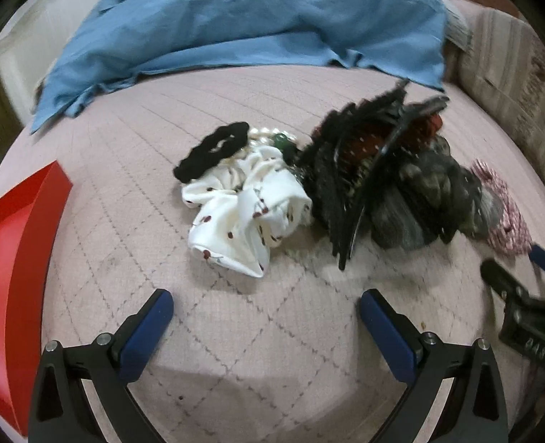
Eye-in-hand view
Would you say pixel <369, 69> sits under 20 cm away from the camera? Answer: no
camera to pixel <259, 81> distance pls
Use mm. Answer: It's about 248 mm away.
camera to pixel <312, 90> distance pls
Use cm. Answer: It's 23.3 cm away.
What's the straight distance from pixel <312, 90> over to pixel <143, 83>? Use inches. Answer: 12.1 in
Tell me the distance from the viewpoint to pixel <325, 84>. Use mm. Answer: 246 mm, roughly.
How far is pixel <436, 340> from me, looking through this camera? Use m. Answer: The camera is 0.057 m from pixel <436, 340>.
